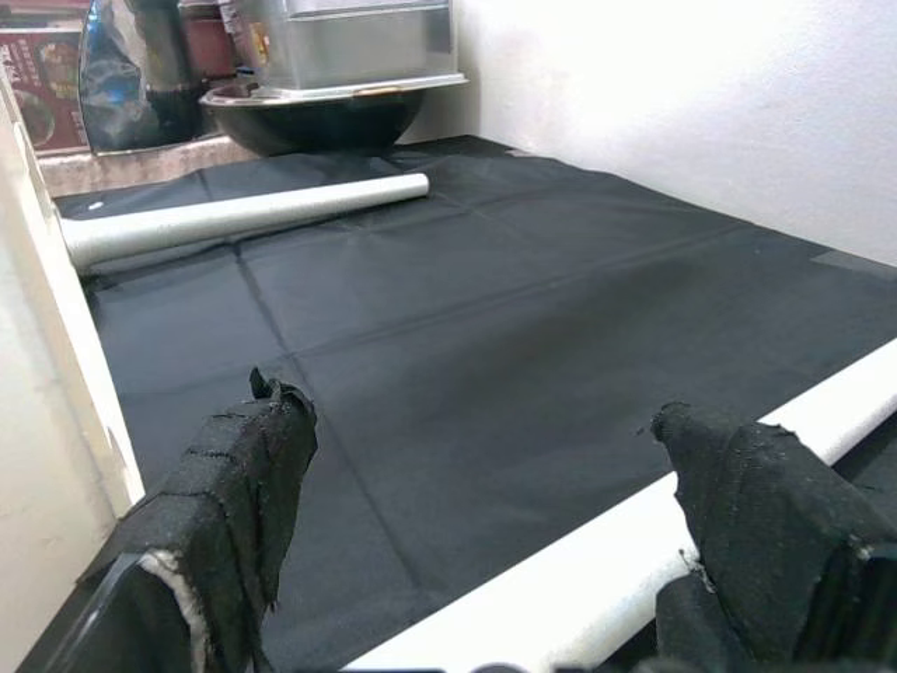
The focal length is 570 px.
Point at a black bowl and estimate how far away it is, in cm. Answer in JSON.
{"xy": [369, 122], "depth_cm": 84.4}
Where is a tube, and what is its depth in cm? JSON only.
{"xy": [104, 239], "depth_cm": 49.7}
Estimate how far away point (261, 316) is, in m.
0.415
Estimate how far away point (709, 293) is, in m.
0.422
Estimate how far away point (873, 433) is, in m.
0.276
